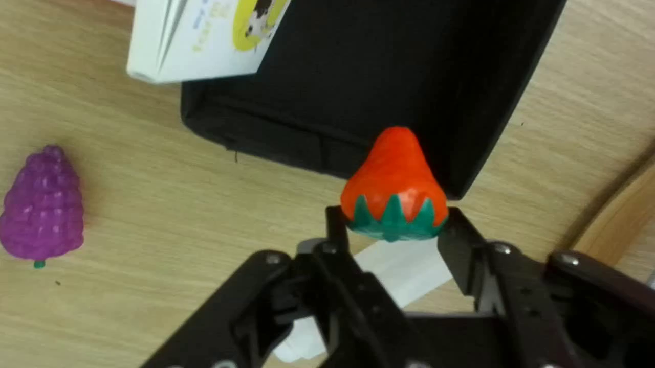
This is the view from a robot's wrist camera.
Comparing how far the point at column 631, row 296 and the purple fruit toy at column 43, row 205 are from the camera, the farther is the purple fruit toy at column 43, row 205.
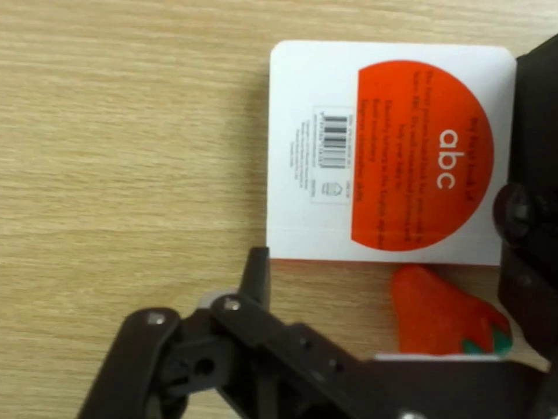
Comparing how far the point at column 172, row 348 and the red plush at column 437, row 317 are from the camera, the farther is the red plush at column 437, row 317.
